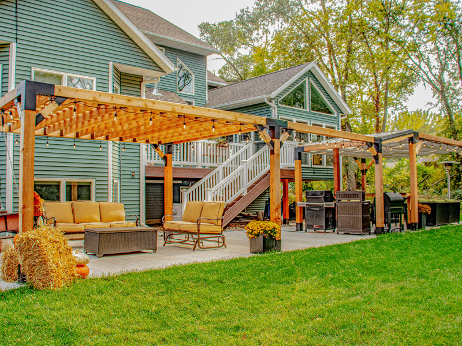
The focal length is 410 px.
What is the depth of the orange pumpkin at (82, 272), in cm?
548.8
